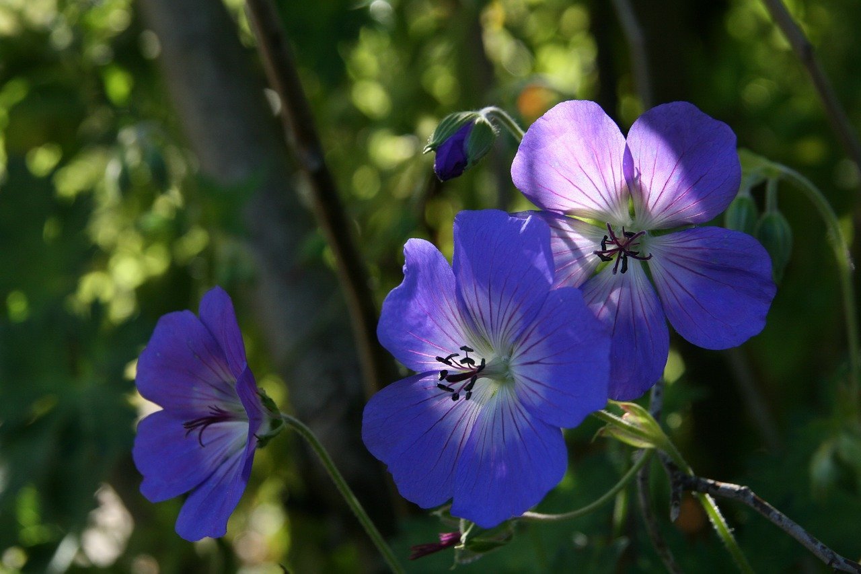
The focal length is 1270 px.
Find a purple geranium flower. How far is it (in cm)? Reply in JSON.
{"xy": [485, 371], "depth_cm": 20.4}
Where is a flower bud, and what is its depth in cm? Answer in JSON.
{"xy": [460, 143], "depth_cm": 21.0}
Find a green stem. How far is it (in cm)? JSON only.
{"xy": [685, 469], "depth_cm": 19.9}
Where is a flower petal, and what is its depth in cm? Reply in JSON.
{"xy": [506, 459], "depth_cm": 19.0}
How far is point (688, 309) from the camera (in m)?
0.196
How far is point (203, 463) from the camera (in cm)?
21.9
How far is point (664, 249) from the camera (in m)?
0.207
